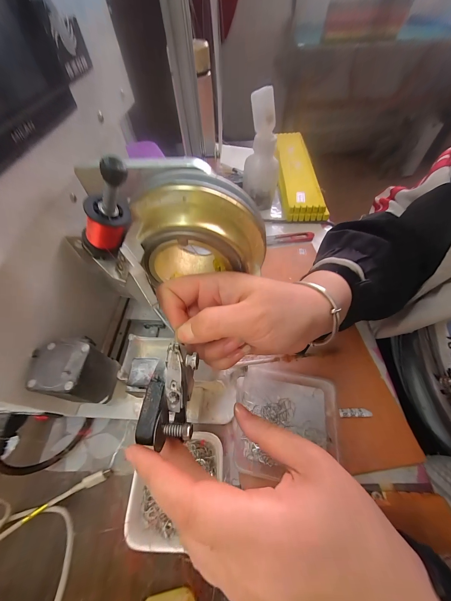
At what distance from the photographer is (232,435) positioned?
244mm

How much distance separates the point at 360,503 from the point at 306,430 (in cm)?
11.6

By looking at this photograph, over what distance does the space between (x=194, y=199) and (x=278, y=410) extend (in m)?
0.236

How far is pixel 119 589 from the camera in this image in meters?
0.185

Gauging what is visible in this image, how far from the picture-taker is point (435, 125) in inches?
57.58

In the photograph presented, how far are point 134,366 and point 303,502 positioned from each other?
0.130 m

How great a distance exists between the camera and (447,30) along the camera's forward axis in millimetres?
1083

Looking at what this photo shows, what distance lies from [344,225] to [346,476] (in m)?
0.236

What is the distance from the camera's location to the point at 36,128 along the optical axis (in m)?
0.141

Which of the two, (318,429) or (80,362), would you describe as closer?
(80,362)

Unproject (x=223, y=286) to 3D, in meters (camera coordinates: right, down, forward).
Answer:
(-0.002, -0.010, 0.160)

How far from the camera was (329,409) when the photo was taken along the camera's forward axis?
0.249 m

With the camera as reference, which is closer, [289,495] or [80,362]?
[289,495]

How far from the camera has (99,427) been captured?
251 mm

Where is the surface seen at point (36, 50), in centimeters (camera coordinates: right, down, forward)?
(-12.3, -16.3, 14.3)

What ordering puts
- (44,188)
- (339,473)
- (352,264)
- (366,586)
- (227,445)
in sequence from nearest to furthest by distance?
1. (366,586)
2. (339,473)
3. (44,188)
4. (352,264)
5. (227,445)

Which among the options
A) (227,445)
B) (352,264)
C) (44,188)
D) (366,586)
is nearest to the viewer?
(366,586)

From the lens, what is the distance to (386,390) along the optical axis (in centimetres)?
25.9

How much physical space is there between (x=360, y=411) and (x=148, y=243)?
0.911 ft

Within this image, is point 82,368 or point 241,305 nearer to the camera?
point 241,305

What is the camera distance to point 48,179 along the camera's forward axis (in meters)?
0.163

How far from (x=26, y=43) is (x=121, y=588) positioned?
40.6 cm

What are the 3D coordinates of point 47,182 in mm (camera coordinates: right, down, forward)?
(-132, -88, 162)
